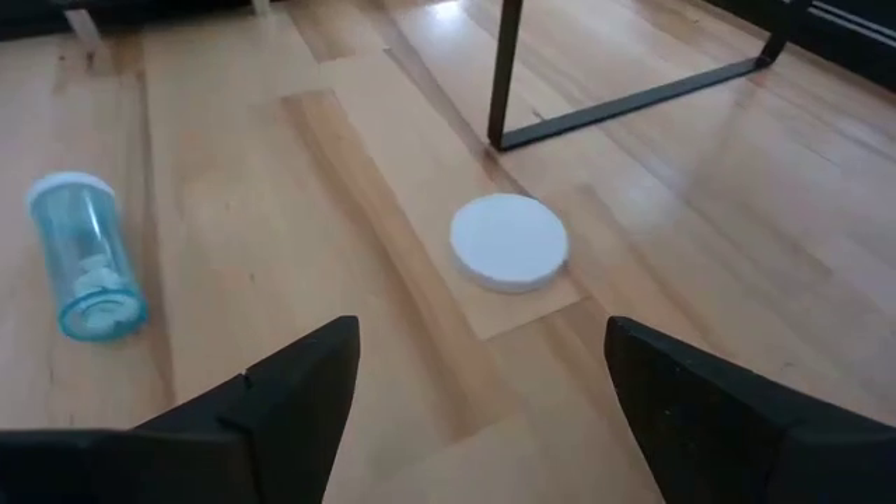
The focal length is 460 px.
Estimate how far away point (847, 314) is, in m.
0.161
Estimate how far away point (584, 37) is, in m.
0.300
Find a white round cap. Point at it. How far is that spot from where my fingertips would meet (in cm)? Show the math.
Where the fingertips would meet: at (489, 331), depth ≈ 10.9 cm
White round cap: at (508, 231), depth ≈ 17.7 cm
Forward = object depth − fingertip depth = 17.7 − 10.9 = 6.8 cm
Right of the fingertips ≈ 1.4 cm
Down from the fingertips ≈ -2.7 cm
Total distance = √(forward² + right² + down²) = √(6.8² + 1.4² + (-2.7)²) = 7.4 cm
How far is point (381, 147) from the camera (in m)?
0.217
